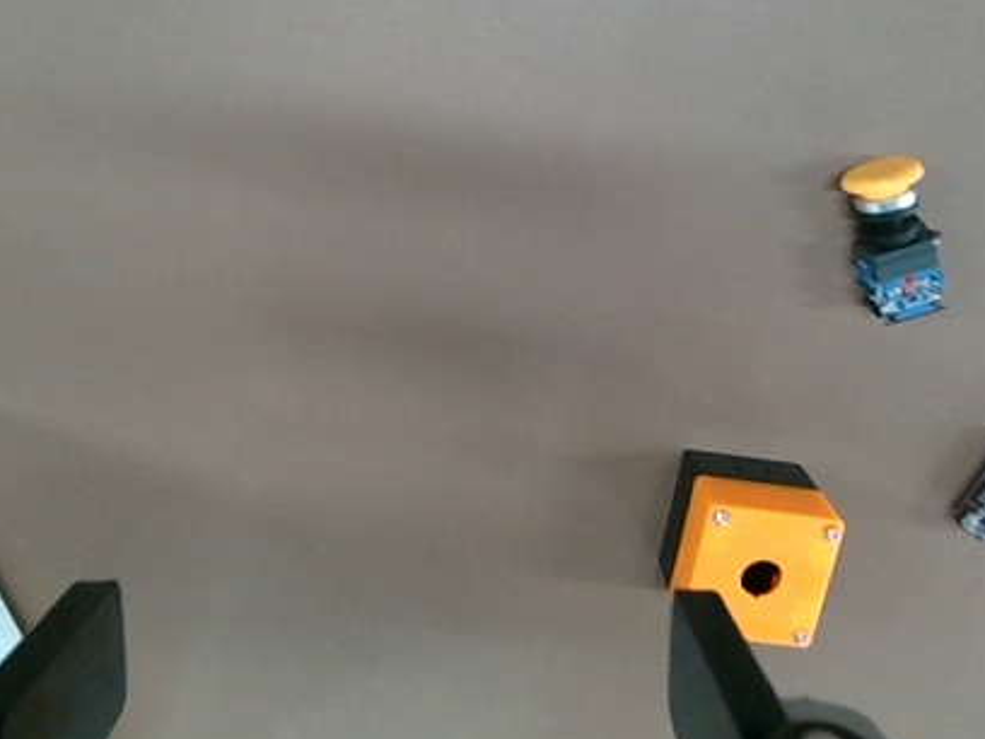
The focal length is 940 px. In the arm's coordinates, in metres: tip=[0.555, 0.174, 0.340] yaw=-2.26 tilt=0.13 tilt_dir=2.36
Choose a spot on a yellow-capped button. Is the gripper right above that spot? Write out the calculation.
Yellow-capped button: at (877, 182)
Where the gripper would land: (447, 223)
Offset right in the image ~ 0.217 m
Offset up in the image ~ 0.023 m
Image right, in the arm's axes = (cos(yaw), sin(yaw)) = (cos(-2.26), sin(-2.26)) = (-0.636, -0.772)
Image up, in the arm's axes = (-sin(yaw), cos(yaw)) = (0.772, -0.636)
Move = offset right * image right + offset up * image up = 0.217 * (-0.636, -0.772) + 0.023 * (0.772, -0.636) = (-0.120, -0.182) m
Target = tip + move = (0.555, 0.174) + (-0.120, -0.182) = (0.435, -0.008) m
Length of the move = sqrt((-0.120)**2 + (-0.182)**2) = 0.218 m
Lined up (within 0.02 m)? 0.218 >= 0.02, so no
